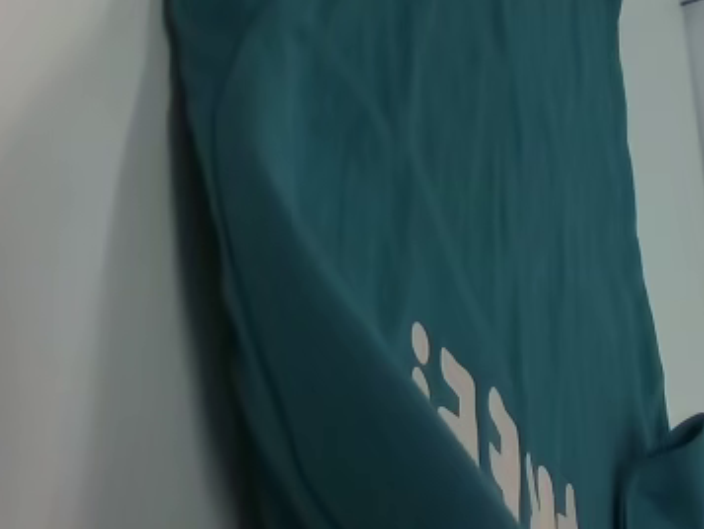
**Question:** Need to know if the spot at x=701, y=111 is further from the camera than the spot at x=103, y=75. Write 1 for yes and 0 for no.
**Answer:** 1

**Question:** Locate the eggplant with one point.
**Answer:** No eggplant in view

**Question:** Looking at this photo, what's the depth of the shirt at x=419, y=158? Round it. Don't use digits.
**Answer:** Forty-one centimetres

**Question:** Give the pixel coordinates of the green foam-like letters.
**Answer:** Not found

